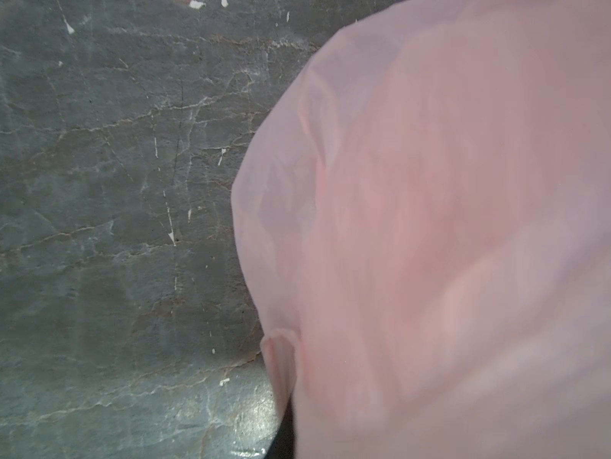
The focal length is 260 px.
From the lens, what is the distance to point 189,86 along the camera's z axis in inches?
5.18

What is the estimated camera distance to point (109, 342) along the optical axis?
123 millimetres

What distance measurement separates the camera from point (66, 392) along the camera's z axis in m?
0.120

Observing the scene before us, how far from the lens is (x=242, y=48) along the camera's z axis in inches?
5.34

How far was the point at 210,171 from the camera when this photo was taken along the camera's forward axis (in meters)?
0.131

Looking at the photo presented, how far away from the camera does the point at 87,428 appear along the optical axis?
12.1 cm

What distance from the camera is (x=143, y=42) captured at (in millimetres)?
130

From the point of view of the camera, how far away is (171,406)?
125 mm

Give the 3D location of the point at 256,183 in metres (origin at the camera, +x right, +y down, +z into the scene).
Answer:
(-0.024, -0.022, 0.131)

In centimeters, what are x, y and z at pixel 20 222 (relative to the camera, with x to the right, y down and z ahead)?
(-12.4, -0.3, 12.1)

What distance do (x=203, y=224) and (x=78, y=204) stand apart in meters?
0.054

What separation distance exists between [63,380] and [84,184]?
0.263 ft

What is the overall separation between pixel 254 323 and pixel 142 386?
5.4cm

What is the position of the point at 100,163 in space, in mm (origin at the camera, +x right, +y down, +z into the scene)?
(-95, -29, 125)

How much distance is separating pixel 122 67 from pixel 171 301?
0.108 meters

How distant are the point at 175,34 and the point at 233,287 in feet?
0.402

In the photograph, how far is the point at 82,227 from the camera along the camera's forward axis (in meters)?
0.124

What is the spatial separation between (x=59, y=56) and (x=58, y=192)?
0.060m
